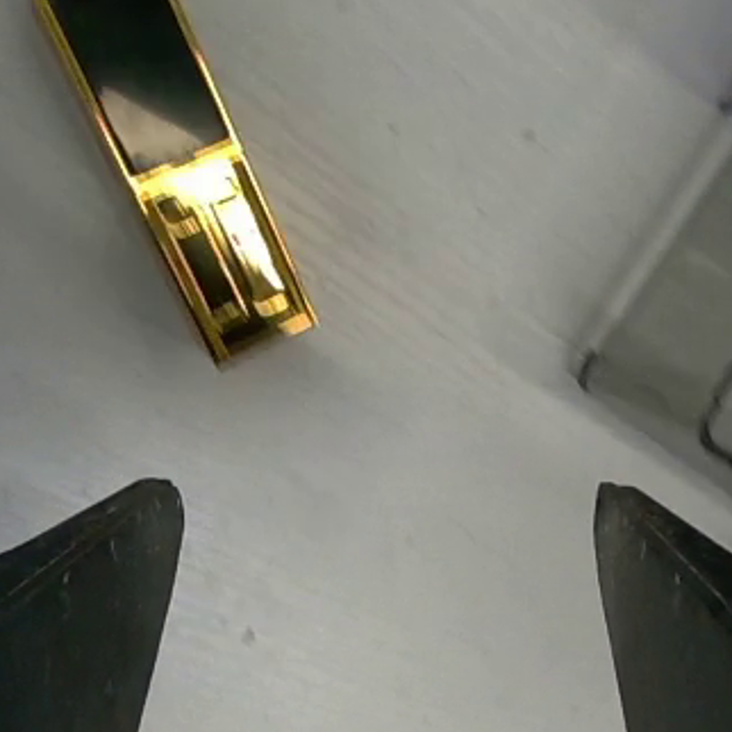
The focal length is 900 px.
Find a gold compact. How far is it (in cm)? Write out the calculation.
Location: (110, 10)
Edge pixels: (123, 176), (231, 127)
Span in the image = sqrt((231 - 123)**2 + (176 - 127)**2) = 119 px
Physical span ~ 2.2 cm
Depth = focal length * physical span / span in the image = 900 * 2.2 / 119 = 16.6 cm
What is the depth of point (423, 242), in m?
0.211
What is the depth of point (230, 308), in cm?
18.1
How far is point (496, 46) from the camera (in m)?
0.206
